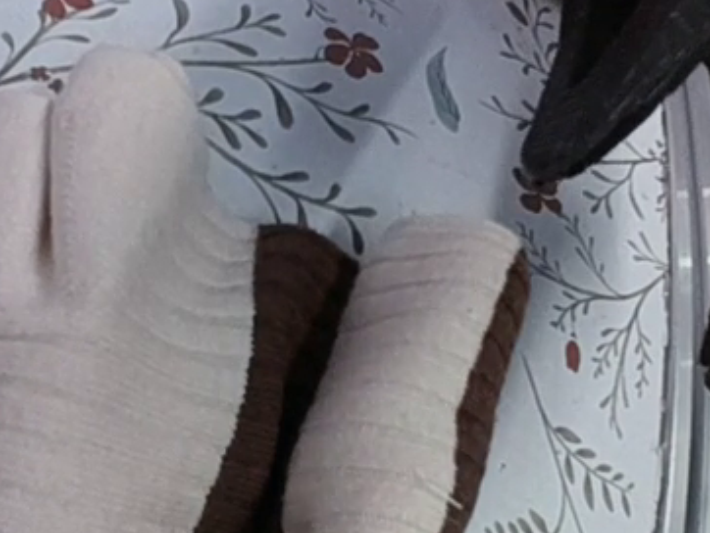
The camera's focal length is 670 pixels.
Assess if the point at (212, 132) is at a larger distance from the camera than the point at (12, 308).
Yes.
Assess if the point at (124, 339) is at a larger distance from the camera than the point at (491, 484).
No.
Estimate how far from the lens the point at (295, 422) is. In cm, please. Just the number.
10
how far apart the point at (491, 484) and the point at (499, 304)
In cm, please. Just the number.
5
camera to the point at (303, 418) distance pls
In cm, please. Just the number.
10
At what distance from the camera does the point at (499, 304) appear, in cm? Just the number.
11
